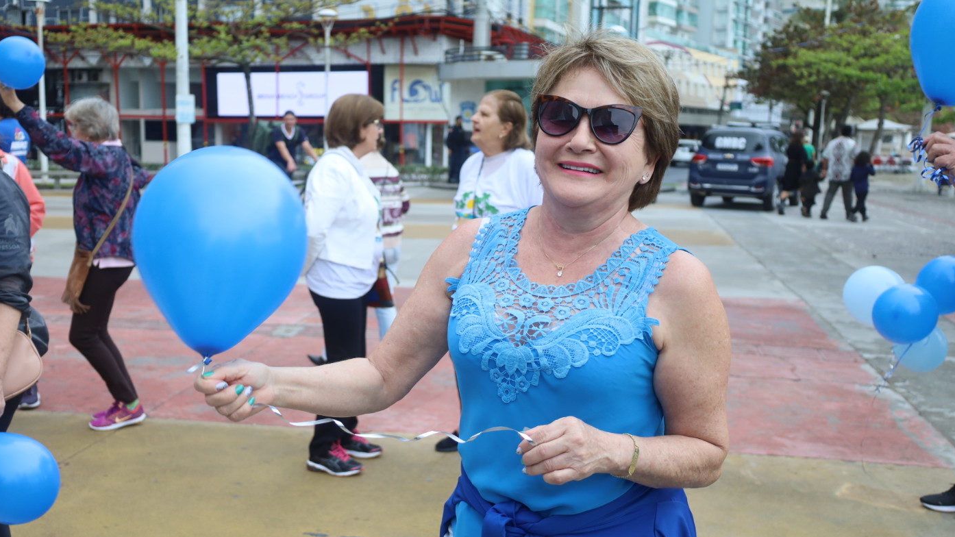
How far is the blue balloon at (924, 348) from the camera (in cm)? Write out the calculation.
Opposite edges: (899, 362), (948, 341)
Physical span ≈ 27.3 cm
Span in pixels = √((948 − 899)² + (362 − 341)²) = 53 px
Focal length ≈ 930 px
Depth = focal length × physical span ÷ span in pixels = 930 × 27.3 ÷ 53 = 479.0 cm
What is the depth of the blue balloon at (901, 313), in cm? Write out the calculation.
Opposite edges: (872, 313), (938, 313)
Physical span ≈ 31.9 cm
Span in pixels = 938 − 872 = 66 px
Depth = focal length × physical span ÷ span in pixels = 930 × 31.9 ÷ 66 = 449.5 cm
